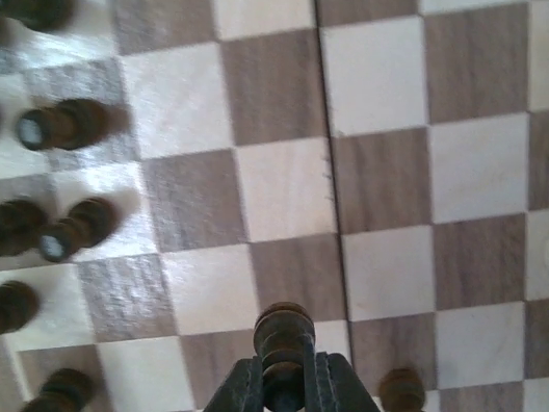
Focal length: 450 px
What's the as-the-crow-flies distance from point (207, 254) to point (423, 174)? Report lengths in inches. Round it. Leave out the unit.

3

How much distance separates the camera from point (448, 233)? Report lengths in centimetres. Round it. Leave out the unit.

14

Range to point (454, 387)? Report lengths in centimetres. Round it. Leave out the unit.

15

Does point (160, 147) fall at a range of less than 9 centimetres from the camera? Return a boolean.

false

